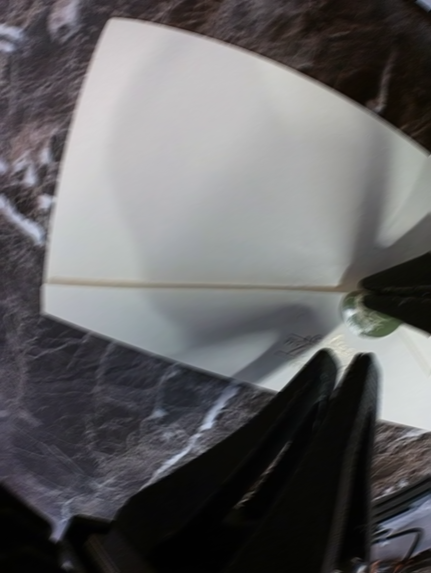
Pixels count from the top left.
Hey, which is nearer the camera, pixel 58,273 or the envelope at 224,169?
The envelope at 224,169 is in front.
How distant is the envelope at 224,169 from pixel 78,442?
They're about 0.182 metres apart.
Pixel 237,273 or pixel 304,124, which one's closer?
Looks like pixel 304,124.
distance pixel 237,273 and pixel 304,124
roughly 0.051 metres
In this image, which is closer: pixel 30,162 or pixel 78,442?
Pixel 30,162 is in front.
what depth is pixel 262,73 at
About 0.068 metres.
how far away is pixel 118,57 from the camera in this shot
0.067 metres from the camera.
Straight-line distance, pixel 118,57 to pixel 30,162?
Estimated: 0.045 metres.
